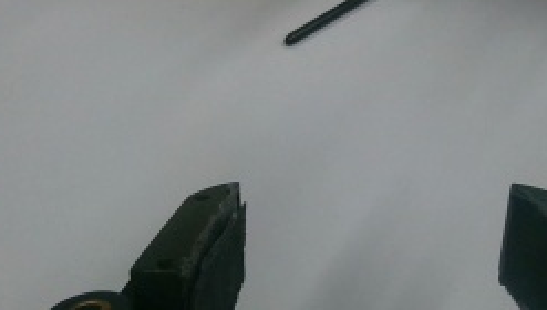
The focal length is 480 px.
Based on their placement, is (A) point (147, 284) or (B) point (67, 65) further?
(B) point (67, 65)

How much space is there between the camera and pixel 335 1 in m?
0.278

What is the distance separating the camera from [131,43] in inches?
10.23

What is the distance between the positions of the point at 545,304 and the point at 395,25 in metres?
0.212

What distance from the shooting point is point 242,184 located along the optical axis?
0.688ft

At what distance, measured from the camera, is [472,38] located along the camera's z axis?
0.259 metres

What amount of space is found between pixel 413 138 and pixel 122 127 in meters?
0.133

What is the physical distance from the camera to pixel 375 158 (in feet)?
0.706

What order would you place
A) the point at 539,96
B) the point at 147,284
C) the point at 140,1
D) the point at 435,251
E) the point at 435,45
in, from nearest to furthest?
the point at 147,284 → the point at 435,251 → the point at 539,96 → the point at 435,45 → the point at 140,1

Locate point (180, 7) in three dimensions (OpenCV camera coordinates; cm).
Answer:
(-4.9, -7.9, 27.5)

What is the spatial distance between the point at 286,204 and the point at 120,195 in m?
0.069

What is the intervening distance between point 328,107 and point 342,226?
64 mm

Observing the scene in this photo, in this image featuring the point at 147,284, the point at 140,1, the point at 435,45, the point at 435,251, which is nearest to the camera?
the point at 147,284

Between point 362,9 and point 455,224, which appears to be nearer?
point 455,224

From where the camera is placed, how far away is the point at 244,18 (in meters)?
0.270

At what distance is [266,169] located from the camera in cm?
21.4

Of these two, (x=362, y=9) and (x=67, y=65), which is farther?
(x=362, y=9)

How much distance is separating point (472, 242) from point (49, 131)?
0.628 feet

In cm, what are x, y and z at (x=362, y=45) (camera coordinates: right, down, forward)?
(4.8, -5.8, 25.7)

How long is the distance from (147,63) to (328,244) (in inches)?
5.17

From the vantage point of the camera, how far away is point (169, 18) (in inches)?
10.64

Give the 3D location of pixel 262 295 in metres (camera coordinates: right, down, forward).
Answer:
(-0.004, 0.053, 0.181)

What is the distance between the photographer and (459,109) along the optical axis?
0.230m
